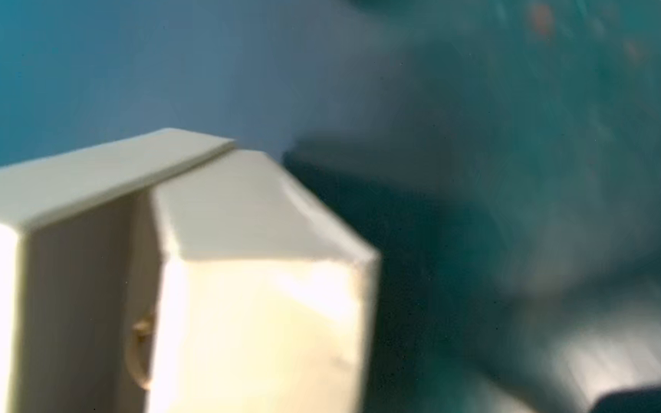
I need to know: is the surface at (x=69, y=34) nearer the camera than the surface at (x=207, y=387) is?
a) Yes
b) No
b) No
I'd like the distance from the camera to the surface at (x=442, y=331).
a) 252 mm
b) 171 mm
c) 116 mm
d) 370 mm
c) 116 mm
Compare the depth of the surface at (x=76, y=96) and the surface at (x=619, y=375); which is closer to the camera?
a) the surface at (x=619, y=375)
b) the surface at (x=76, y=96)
a) the surface at (x=619, y=375)
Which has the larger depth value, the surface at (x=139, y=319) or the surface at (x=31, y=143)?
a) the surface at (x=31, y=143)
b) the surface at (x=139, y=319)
a) the surface at (x=31, y=143)
